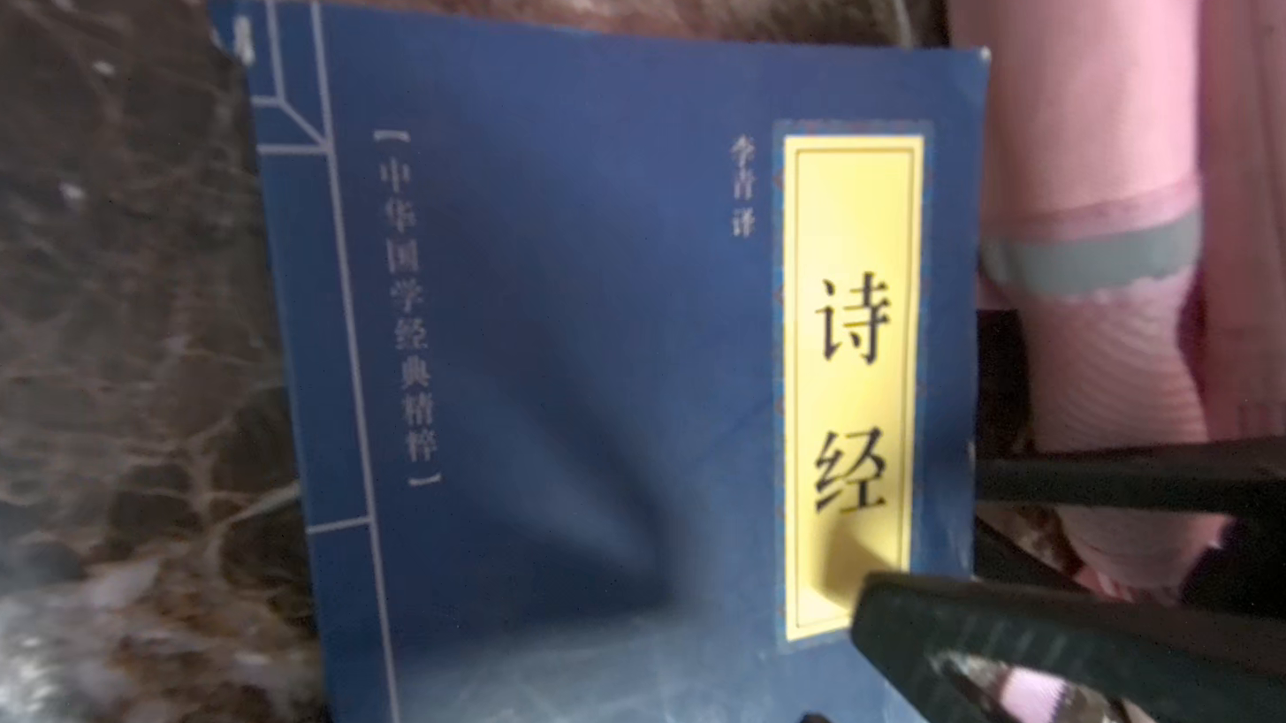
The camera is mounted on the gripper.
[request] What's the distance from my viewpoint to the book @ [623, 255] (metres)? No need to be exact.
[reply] The camera is 0.10 m from the book @ [623, 255].
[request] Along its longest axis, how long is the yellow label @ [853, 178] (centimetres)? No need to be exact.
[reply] Approximately 9 cm.
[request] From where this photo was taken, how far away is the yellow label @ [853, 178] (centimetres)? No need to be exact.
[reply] That's 11 cm.
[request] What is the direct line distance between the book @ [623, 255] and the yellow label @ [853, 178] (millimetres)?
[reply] It comes to 49 mm.
